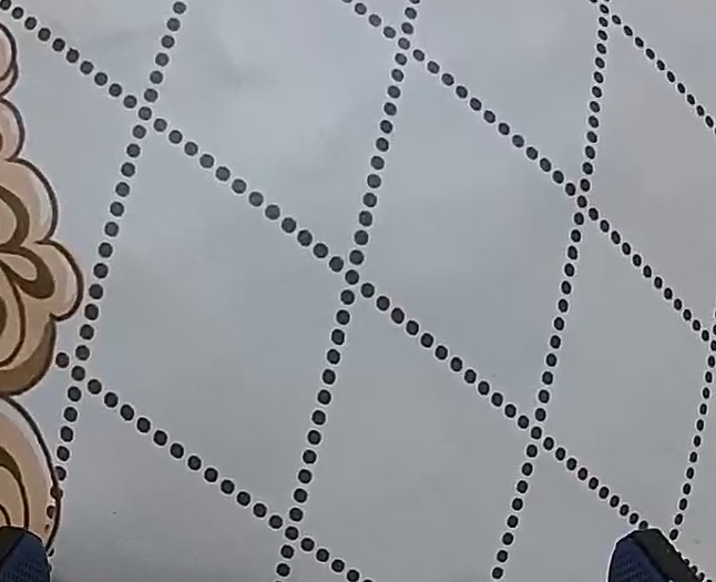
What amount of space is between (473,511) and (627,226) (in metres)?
0.089

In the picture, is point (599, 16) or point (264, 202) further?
point (599, 16)

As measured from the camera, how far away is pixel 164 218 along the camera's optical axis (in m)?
0.153

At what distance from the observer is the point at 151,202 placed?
0.501 ft

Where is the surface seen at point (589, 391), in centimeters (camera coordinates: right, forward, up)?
(6.3, 17.6, -2.7)

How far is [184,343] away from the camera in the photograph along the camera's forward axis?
153 mm

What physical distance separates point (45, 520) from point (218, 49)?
0.121 meters

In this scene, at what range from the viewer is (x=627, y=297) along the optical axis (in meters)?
0.181

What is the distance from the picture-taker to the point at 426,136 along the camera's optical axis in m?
0.169

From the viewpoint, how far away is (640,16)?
0.620 feet

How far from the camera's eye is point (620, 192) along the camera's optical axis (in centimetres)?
18.2

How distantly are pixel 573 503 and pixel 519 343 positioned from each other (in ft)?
0.156

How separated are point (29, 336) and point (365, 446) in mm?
84

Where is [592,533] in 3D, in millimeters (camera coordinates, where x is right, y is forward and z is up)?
(66, 175, -67)

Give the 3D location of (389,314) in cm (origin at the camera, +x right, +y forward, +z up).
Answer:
(0.8, 16.4, -0.6)

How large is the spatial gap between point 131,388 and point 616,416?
128 mm

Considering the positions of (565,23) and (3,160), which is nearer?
(3,160)

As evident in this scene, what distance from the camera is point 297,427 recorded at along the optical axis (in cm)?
15.8

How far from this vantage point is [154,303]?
152 millimetres

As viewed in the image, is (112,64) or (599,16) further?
(599,16)

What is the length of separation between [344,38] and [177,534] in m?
0.129
